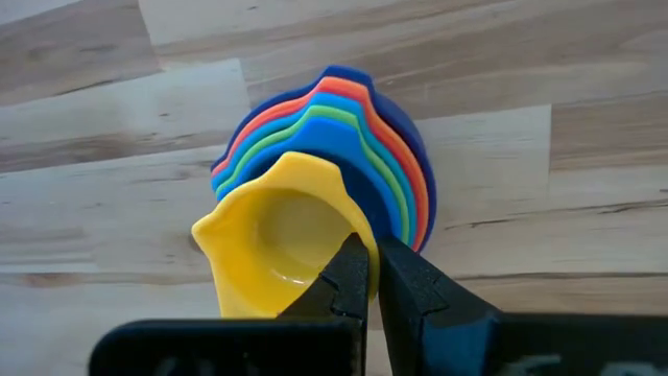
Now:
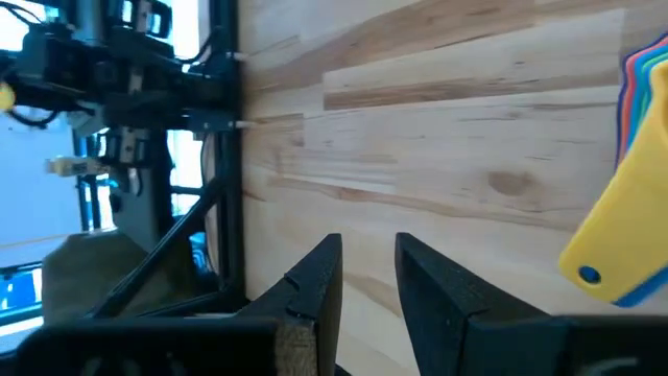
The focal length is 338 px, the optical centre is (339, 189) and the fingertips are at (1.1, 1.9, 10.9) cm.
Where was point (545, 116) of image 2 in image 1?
[210, 174]
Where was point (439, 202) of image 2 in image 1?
[152, 272]
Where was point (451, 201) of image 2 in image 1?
[163, 269]
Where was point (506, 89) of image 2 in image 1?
[163, 145]
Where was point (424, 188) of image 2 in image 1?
[129, 261]
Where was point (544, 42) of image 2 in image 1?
[179, 91]
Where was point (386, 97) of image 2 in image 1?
[30, 158]
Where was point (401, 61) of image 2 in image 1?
[23, 110]
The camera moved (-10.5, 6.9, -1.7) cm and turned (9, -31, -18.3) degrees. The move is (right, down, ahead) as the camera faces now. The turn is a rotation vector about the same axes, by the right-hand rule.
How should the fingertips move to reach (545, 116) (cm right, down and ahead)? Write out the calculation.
Same point in image 1: (210, 174)
Lens distortion: small
Without the rotation = (210, 174) rotated by (-9, 31, 18.3) degrees = (399, 218)
Parallax in x = 399 − 545 = -146 px
Pixels from centre = 399 − 339 = 60 px
Depth = (focal length × move right − pixels from centre × move ahead) / parallax = (338 × (-10.5) − 60 × (-1.7)) / (-146) = (-3549 − (-102)) / (-146) = -3447 / (-146) = 23.6 cm
Right of the camera = (x − centre x) × depth / focal length = (545 − 339) × 23.6 / 338 = 14.4 cm
Down from the camera = (y − centre y) × depth / focal length = (116 − 189) × 23.6 / 338 = -5.1 cm
From the fingertips = (right, down, depth) − fingertips = (14.4, -5.1, 23.6) − (1.1, 1.9, 10.9) = (13.3, -7.0, 12.7) cm
Between the fingers? no
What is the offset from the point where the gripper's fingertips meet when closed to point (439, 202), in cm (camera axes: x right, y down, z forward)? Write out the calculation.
Same point in image 1: (152, 272)
Lens distortion: small
Without the rotation = (152, 272) rotated by (-9, 31, 18.3) degrees = (324, 285)
Parallax in x = 324 − 439 = -115 px
Pixels from centre = 324 − 339 = -15 px
Depth = (focal length × move right − pixels from centre × move ahead) / parallax = (338 × (-10.5) − (-15) × (-1.7)) / (-115) = (-3549 − 25.5) / (-115) = -3574.5 / (-115) = 31.1 cm
Right of the camera = (x − centre x) × depth / focal length = (439 − 339) × 31.1 / 338 = 9.2 cm
Down from the camera = (y − centre y) × depth / focal length = (202 − 189) × 31.1 / 338 = 1.2 cm
From the fingertips = (right, down, depth) − fingertips = (9.2, 1.2, 31.1) − (1.1, 1.9, 10.9) = (8.1, -0.7, 20.2) cm
Between the fingers? no
